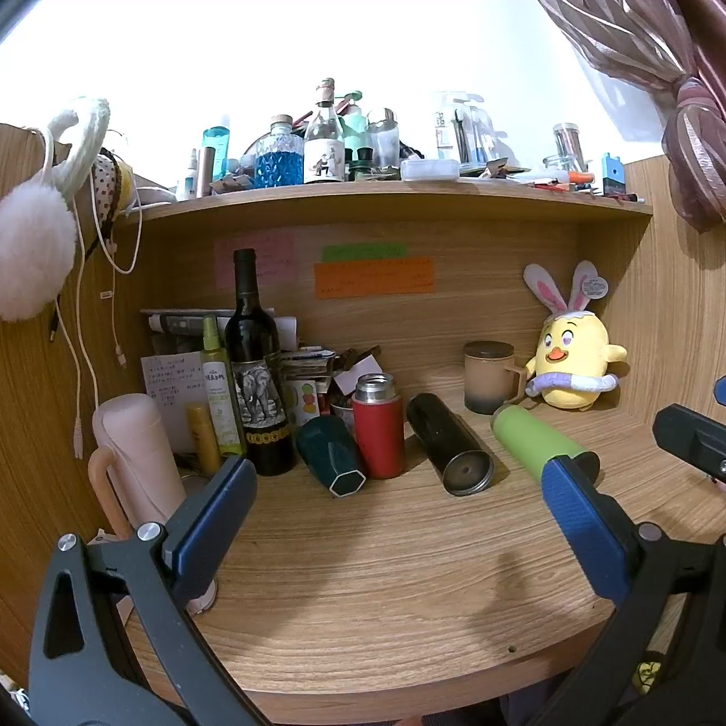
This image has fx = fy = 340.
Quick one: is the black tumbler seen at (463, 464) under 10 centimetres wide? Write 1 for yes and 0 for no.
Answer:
1
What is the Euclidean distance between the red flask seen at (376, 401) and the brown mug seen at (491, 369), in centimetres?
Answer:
24.5
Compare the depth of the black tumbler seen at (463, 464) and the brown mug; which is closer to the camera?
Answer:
black tumbler
